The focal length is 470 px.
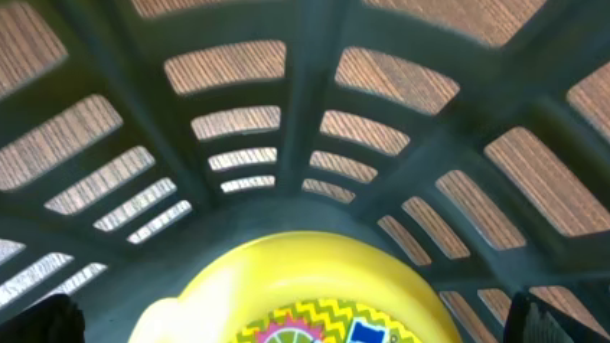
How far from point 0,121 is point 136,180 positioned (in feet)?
0.152

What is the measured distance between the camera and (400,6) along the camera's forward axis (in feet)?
0.735

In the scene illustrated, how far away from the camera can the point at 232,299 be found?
69 millimetres

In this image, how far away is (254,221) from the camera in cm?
16.4

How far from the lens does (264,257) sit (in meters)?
0.072

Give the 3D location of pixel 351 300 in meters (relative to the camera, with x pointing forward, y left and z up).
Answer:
(0.070, -0.007, -0.019)

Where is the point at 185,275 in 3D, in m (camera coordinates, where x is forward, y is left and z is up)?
(0.160, 0.041, -0.036)

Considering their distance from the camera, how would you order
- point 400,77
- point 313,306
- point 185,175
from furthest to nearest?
point 400,77 > point 185,175 > point 313,306

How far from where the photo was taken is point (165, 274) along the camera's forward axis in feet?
0.523

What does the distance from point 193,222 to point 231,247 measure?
0.051ft

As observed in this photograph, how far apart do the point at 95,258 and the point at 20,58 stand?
0.126 m

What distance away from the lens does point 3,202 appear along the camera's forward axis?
0.082 metres

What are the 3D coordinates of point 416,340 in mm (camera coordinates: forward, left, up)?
(70, -16, -25)

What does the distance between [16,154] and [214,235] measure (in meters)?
0.098

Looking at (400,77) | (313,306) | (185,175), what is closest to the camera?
(313,306)

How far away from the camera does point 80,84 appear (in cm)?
6.8

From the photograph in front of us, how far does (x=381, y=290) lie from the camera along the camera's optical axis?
0.235 ft

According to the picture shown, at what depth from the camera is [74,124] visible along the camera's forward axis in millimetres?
197

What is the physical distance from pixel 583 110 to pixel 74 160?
0.740 ft

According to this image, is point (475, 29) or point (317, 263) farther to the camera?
point (475, 29)

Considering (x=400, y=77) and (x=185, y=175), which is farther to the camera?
(x=400, y=77)

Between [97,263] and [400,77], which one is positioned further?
[400,77]
